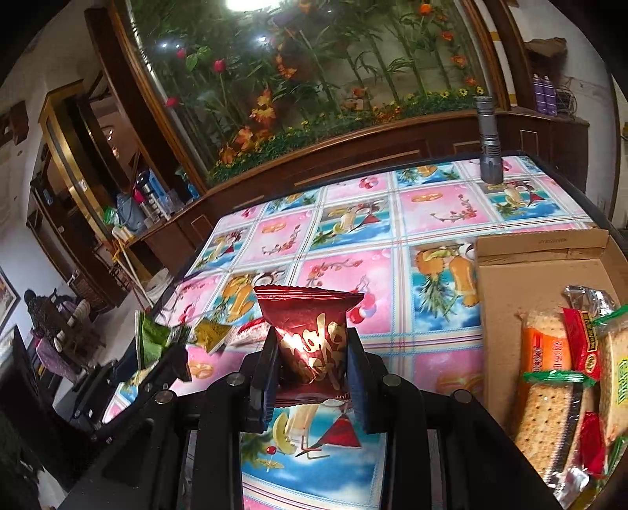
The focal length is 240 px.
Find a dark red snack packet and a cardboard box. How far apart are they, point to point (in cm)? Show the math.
Dark red snack packet: pixel (308, 319), depth ≈ 10.7 cm
Cardboard box: pixel (509, 270), depth ≈ 18.9 cm
Gap in the image plane ≈ 21.1 cm
Depth gap = 18.9 - 10.7 = 8.2 cm
Distance = sqrt(gap in the image plane^2 + depth gap^2) = sqrt(21.1^2 + 8.2^2) = 22.6 cm
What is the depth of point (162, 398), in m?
0.063
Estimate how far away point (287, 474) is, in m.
0.142
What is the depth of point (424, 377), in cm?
16.5
